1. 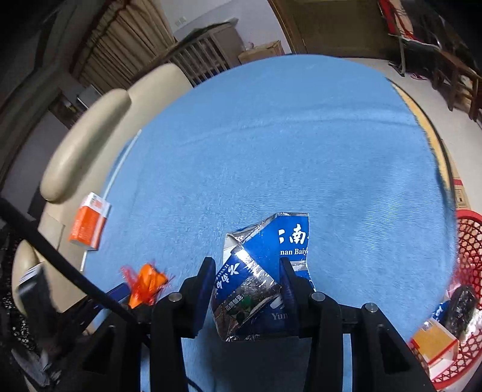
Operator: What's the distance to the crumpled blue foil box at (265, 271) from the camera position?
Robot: 4.4 inches
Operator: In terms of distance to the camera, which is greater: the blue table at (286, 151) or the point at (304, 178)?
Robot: The blue table at (286, 151)
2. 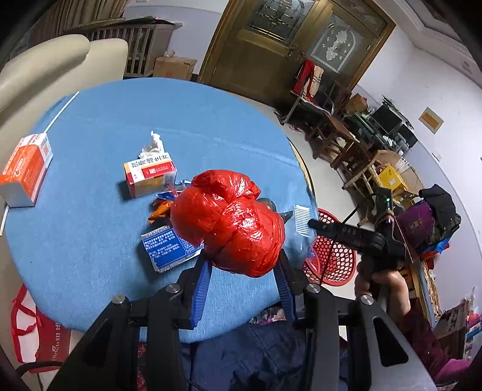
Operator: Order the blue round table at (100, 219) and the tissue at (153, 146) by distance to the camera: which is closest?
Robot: The blue round table
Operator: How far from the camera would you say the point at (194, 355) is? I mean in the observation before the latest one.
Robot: 5.7 inches
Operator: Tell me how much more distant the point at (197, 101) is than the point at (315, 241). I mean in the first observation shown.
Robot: 12.3 inches
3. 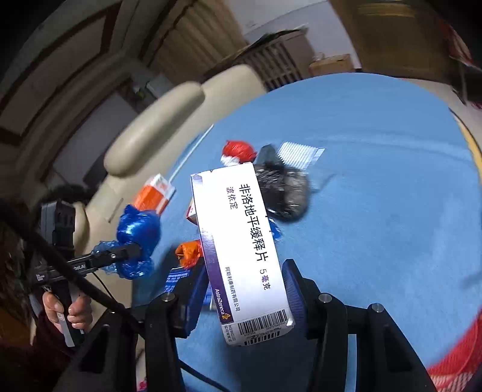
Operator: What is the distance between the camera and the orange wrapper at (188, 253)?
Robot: 8.4 inches
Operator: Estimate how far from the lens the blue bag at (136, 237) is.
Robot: 8.0 inches
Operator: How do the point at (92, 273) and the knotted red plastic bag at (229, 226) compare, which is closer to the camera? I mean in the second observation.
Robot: The knotted red plastic bag at (229, 226)
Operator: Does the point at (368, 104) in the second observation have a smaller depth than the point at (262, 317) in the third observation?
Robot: No
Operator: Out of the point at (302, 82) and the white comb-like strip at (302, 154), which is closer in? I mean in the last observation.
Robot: The white comb-like strip at (302, 154)
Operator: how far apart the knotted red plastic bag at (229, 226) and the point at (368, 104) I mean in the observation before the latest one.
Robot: 142.0 inches
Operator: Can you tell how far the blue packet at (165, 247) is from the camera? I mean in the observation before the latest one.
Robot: 8.8 inches
